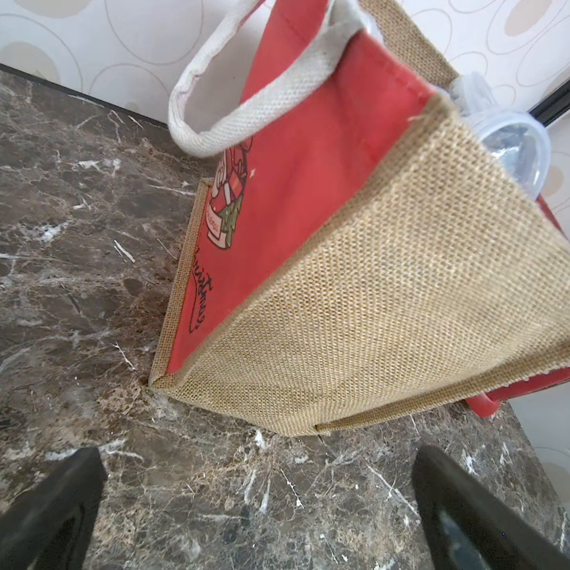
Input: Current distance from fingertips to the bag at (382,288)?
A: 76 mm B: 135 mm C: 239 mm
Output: A
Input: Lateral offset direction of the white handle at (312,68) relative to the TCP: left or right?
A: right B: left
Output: A
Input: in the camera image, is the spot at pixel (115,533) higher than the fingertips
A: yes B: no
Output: B
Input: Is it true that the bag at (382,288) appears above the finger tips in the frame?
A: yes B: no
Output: A
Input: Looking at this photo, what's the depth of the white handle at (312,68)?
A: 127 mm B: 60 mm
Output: A
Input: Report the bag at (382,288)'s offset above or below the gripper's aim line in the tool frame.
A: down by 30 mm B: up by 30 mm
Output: B
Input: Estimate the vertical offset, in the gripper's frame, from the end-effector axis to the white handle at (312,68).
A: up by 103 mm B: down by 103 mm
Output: A
